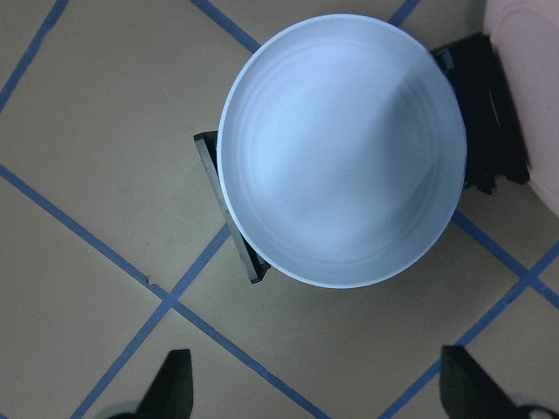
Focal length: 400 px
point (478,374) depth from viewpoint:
5 inches
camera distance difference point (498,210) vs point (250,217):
2 inches
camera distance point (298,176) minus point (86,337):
-3 inches
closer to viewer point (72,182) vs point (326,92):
Point (326,92)
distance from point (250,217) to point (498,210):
9 inches
